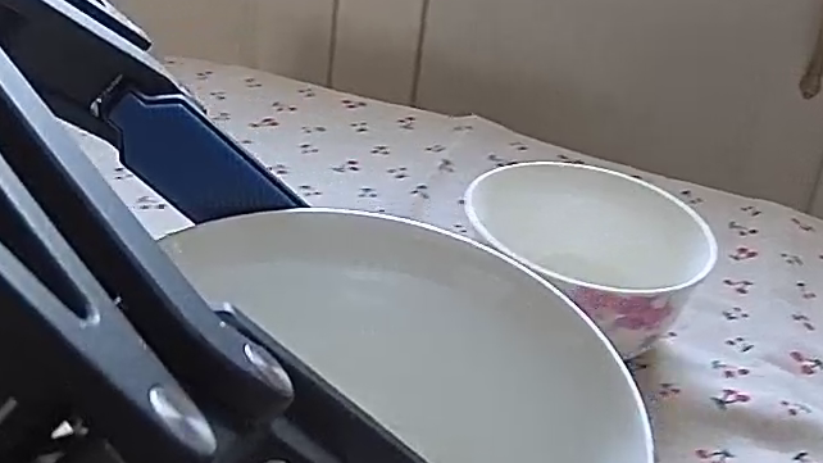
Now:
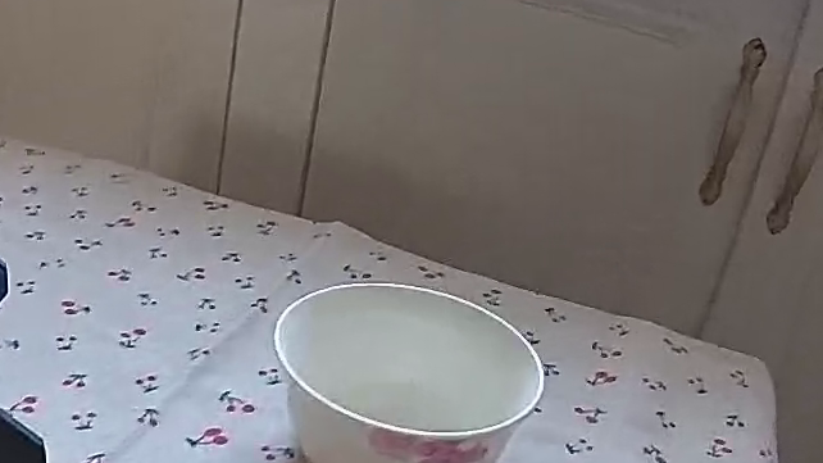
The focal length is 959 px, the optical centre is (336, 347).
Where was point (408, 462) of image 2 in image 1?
[607, 320]
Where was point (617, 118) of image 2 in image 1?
[719, 16]
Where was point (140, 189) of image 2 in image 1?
[277, 91]
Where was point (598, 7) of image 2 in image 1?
out of view
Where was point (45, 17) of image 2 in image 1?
out of view
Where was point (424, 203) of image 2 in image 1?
[534, 103]
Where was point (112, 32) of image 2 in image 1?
out of view
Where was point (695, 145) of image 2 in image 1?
[794, 41]
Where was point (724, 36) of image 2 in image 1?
out of view
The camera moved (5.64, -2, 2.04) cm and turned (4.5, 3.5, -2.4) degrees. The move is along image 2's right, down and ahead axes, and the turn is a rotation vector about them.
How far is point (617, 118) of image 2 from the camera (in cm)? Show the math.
Match in image 1: (719, 16)
Lens distortion: too large to triangulate
Depth ~ 74.1 cm
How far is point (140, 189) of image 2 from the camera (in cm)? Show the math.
Match in image 1: (277, 91)
Lens distortion: small
Corrected for the turn = (277, 91) rotated by (-4.5, -3.5, 2.4) degrees = (229, 166)
Parallax in x = 229 - 140 = 89 px
Pixels from centre = 229 - 336 = -107 px
Depth = (focal length * move right - pixels from centre * move ahead) / parallax = (959 * 5.64 - (-107) * 2.04) / 89 = (5408.76 - (-218.28)) / 89 = 5627.04 / 89 = 63.2 cm
